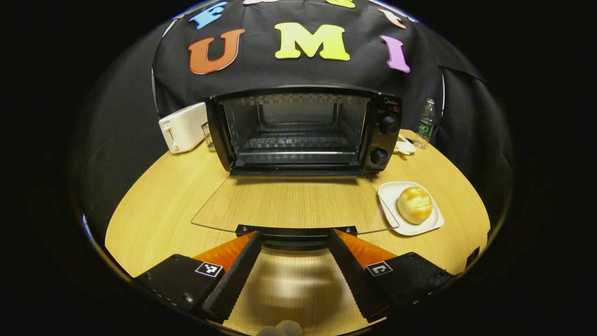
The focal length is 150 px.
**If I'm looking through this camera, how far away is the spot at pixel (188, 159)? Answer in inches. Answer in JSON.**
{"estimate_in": 14.6}

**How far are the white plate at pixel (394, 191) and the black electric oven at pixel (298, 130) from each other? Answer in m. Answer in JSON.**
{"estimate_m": 0.275}

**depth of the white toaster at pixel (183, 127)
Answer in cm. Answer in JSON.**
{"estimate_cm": 34.0}

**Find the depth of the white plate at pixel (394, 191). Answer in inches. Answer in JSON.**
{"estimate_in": 9.6}

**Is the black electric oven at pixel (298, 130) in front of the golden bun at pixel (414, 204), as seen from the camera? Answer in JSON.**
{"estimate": false}

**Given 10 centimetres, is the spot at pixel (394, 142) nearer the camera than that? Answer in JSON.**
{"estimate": false}

